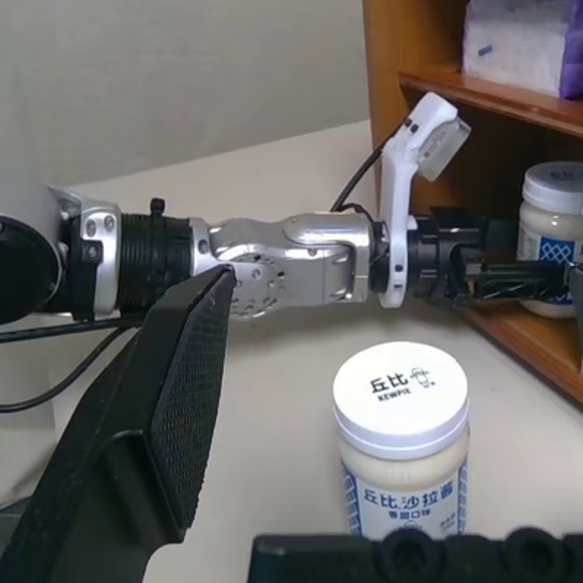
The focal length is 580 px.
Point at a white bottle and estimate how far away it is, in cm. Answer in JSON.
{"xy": [399, 390], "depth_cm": 23.3}
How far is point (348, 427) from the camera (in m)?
0.23
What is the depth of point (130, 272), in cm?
30.5
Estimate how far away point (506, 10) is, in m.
0.34
